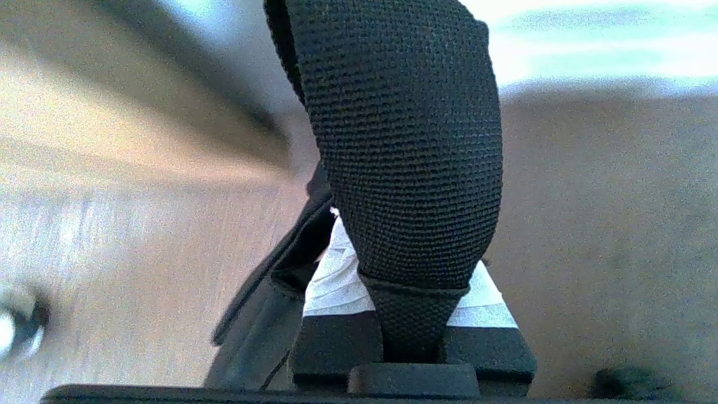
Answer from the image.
**distance camera the spot at pixel x=153, y=198**
602mm

**Checking: how far is the spot at pixel x=694, y=177 from my camera right now?**
591mm

**1000mm — is the spot at pixel x=120, y=219 closer than that to the camera?**
yes

**How far away from the viewer does the spot at pixel x=650, y=304 sit?**
577mm

**Depth to the spot at pixel x=228, y=191, please.**
603mm

**Would the spot at pixel x=572, y=262 be more than 200mm from the camera in this shot?**
yes

**Estimate how far the spot at pixel x=572, y=262 lies from the spot at pixel x=153, y=198 in the physical scene.**
692mm

**Find the depth of the spot at pixel x=222, y=192.**
603mm

